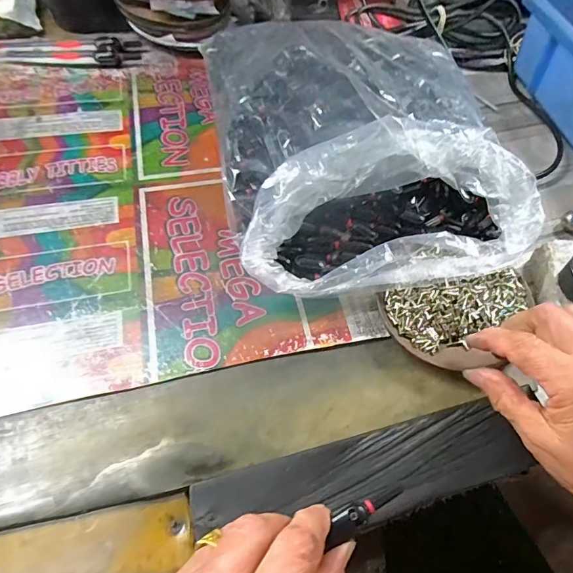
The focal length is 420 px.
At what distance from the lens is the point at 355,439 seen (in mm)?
246

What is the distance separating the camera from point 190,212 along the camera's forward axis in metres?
0.373

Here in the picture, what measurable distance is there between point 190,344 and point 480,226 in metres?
0.238

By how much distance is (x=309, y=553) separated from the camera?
156 mm

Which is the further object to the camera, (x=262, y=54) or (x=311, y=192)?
(x=262, y=54)

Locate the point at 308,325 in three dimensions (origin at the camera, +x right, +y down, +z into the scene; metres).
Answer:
(0.017, 0.030, 0.306)

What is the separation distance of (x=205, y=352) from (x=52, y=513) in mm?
121

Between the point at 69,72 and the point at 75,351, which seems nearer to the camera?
the point at 75,351

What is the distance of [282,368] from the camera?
288 millimetres

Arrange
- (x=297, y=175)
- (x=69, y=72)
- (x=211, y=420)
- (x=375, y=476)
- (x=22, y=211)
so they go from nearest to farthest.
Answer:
(x=375, y=476), (x=211, y=420), (x=297, y=175), (x=22, y=211), (x=69, y=72)

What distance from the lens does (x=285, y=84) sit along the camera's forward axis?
359 millimetres

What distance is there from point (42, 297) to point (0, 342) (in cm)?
3.9

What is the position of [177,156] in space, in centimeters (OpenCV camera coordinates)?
(-9.2, -11.2, 41.4)

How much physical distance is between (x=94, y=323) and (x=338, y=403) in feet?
0.581

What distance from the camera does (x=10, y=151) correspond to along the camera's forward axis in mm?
423

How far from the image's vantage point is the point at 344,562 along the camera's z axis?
0.592 feet

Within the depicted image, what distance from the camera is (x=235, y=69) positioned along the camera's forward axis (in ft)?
1.274

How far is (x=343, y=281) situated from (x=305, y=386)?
79 millimetres

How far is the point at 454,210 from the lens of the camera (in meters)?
0.351

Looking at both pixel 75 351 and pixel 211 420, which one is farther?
pixel 75 351

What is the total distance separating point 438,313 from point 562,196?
213 mm

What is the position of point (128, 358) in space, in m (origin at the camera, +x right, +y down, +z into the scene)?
(-0.102, 0.050, 0.297)

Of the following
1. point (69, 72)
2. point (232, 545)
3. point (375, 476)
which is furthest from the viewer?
point (69, 72)
